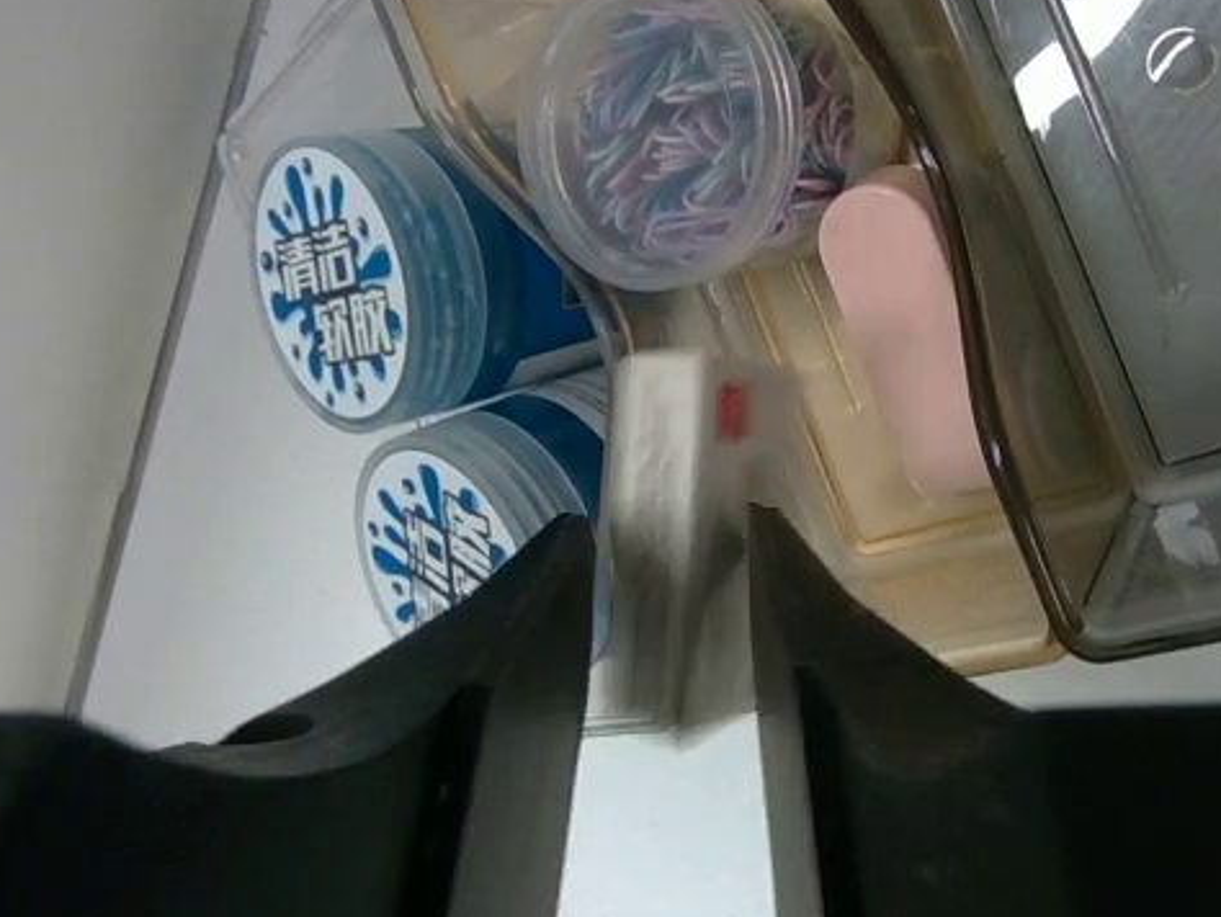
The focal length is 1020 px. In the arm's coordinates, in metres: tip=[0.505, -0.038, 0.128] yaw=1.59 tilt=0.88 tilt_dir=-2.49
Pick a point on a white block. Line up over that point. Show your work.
White block: pixel (671, 485)
Going straight down, the gripper lands at: (669, 533)
Error right in the image ≈ 0.005 m
Error up in the image ≈ 0.010 m
Image right, in the arm's axes = (cos(yaw), sin(yaw)) = (cos(1.59), sin(1.59)) = (-0.019, 1.000)
Image up, in the arm's axes = (-sin(yaw), cos(yaw)) = (-1.000, -0.019)
Move = error right × image right + error up × image up = 0.005 × (-0.019, 1.000) + 0.010 × (-1.000, -0.019) = (-0.010, 0.005) m
Target = tip + move = (0.505, -0.038) + (-0.010, 0.005) = (0.495, -0.033) m
Distance to move = √((-0.010)² + 0.005²) = 0.011 m
Lined up before moving (within 0.02 m)? 0.011 < 0.02, so yes
